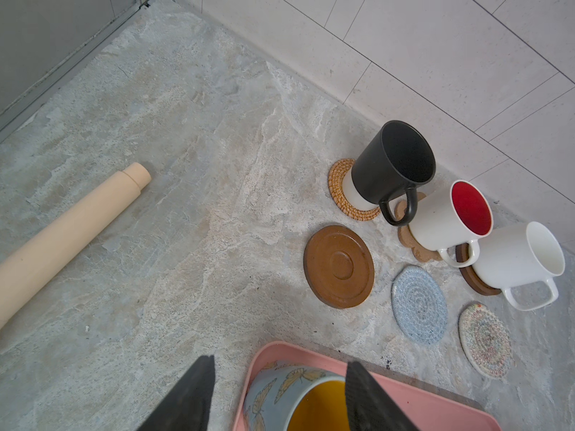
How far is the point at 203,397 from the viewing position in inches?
2.99

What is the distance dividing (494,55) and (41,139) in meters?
0.62

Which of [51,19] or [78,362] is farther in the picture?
[51,19]

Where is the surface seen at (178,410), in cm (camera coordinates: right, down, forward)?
(-2.9, 4.9, 6.1)

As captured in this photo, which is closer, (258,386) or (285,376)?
(285,376)

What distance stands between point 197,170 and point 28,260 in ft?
0.61

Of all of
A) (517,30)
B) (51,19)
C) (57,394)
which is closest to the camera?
(57,394)

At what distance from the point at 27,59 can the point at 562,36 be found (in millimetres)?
713

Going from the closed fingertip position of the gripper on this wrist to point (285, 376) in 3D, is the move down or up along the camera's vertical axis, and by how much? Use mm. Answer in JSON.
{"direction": "down", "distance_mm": 74}

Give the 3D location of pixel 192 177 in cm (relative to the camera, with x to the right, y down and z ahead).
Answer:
(-12.6, -4.6, 31.8)

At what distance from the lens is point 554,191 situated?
20.79 inches

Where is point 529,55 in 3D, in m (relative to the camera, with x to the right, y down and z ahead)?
(0.354, -0.217, 0.380)

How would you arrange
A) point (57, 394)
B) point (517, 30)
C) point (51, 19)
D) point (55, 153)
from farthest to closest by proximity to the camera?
point (517, 30)
point (51, 19)
point (55, 153)
point (57, 394)

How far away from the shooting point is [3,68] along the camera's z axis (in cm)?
29.4

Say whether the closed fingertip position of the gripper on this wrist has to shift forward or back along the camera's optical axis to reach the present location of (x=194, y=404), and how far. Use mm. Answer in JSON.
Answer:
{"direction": "back", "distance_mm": 23}

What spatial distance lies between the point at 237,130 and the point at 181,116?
7.9 cm

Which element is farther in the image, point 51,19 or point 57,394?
point 51,19

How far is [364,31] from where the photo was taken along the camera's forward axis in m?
0.41

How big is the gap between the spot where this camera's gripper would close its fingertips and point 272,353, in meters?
0.20

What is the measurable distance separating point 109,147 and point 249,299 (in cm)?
24.5

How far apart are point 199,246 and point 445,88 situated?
479mm

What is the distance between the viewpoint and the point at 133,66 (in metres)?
0.35

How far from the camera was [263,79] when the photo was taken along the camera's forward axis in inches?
16.98

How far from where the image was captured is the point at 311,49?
45.8 centimetres

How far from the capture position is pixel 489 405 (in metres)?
0.36

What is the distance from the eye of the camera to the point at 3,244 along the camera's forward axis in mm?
223

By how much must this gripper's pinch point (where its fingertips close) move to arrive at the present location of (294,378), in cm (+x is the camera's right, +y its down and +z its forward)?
(0.9, 6.7, 9.8)
